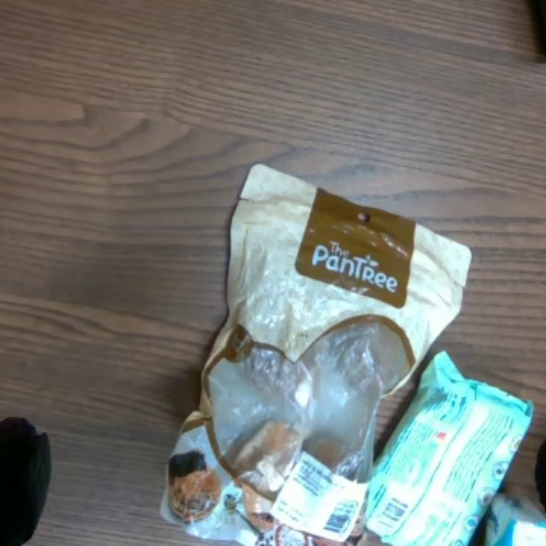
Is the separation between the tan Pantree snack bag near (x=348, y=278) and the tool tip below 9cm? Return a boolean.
false
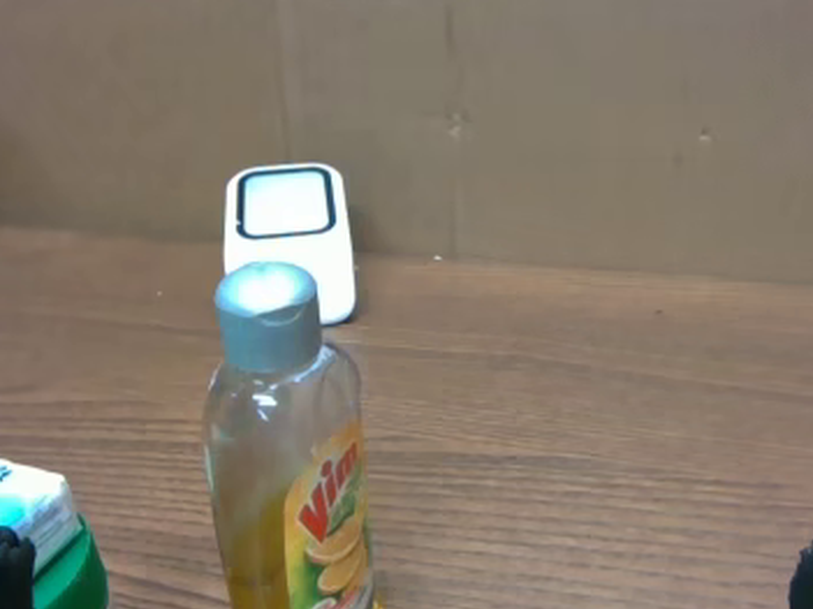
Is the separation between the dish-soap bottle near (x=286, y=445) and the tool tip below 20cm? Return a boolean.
true
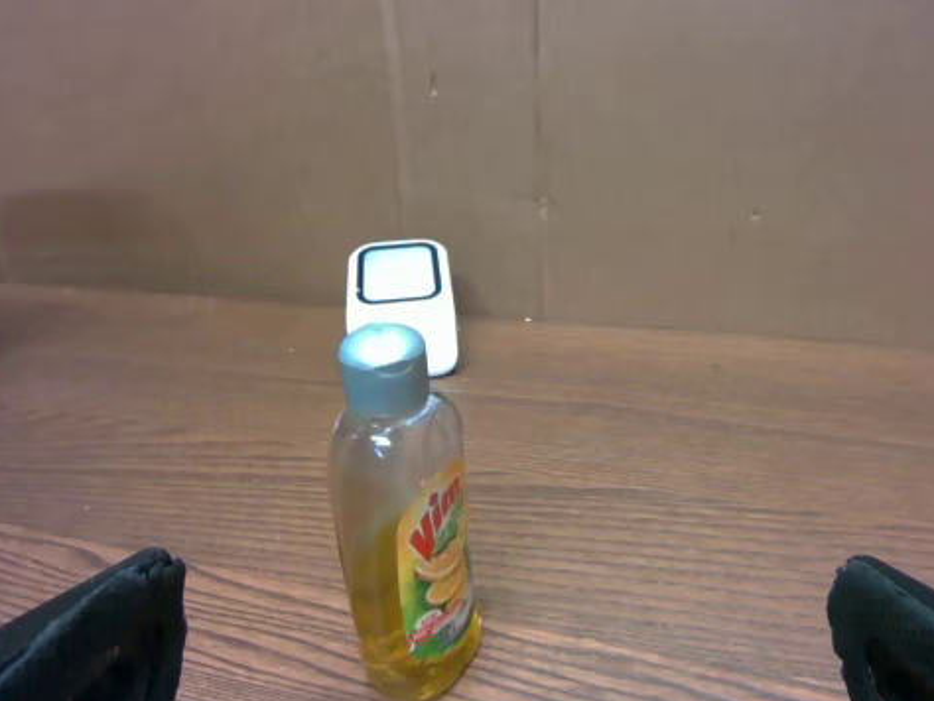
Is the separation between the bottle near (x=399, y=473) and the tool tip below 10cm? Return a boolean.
false
